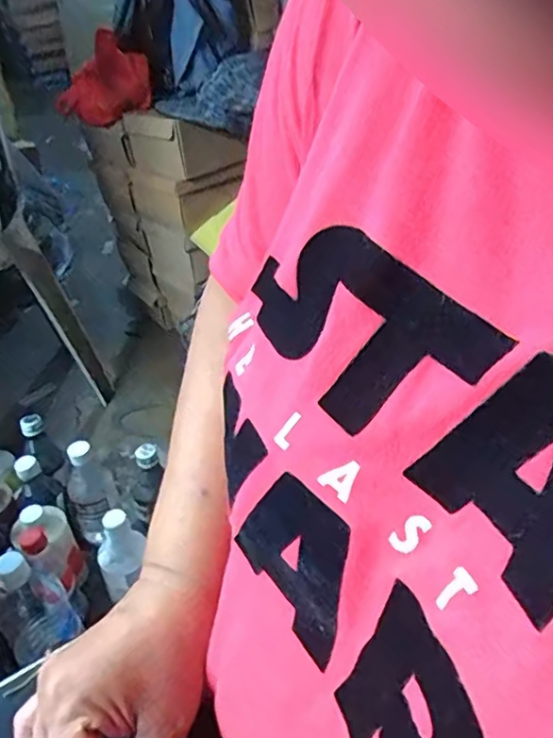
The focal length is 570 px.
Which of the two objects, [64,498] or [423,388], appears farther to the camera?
[64,498]

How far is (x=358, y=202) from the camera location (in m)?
0.192

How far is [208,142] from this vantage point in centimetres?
106.1

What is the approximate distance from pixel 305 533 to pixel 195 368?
18.8 centimetres

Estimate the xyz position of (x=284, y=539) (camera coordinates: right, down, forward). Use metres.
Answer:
(0.003, 0.057, 0.192)

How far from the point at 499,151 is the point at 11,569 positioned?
0.616 m

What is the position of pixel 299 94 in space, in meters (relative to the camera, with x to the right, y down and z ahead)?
(0.009, -0.112, 0.235)

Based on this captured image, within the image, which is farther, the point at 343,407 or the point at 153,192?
the point at 153,192

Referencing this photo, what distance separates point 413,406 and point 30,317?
4.854 feet

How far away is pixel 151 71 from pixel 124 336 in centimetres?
60.2

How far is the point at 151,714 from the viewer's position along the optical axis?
254mm

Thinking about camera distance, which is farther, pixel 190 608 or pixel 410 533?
pixel 190 608

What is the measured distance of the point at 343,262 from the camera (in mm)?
190

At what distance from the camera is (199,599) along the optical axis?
0.281 meters

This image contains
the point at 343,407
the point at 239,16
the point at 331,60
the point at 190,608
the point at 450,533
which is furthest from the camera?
the point at 239,16

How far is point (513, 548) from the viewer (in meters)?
0.139

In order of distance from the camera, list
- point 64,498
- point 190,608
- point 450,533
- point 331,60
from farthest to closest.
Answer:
point 64,498 → point 190,608 → point 331,60 → point 450,533

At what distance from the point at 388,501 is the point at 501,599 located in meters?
0.042

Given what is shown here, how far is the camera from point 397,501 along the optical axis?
0.549 ft

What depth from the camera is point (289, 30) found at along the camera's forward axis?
241 millimetres

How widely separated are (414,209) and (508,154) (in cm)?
2.9

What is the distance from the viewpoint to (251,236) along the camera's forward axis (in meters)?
0.309

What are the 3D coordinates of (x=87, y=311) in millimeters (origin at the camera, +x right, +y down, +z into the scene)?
(-486, -147, 1472)
